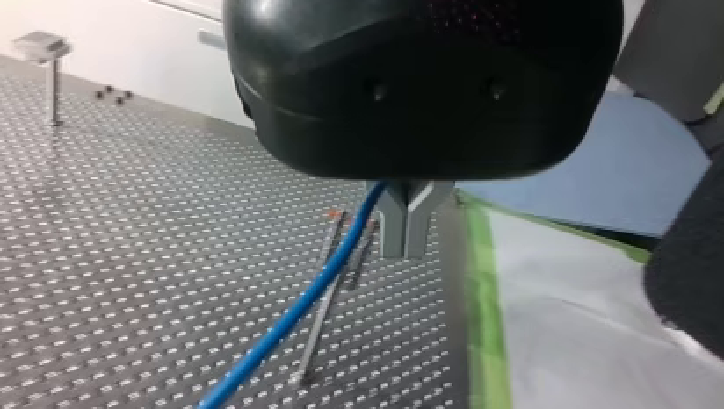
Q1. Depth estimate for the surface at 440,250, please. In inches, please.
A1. 27.0

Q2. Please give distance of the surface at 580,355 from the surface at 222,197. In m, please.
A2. 0.454

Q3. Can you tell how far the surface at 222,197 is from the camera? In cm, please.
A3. 64.6

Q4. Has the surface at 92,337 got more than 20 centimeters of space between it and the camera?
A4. yes

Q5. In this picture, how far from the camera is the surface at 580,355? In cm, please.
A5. 59.6

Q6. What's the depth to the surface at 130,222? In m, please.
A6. 0.558

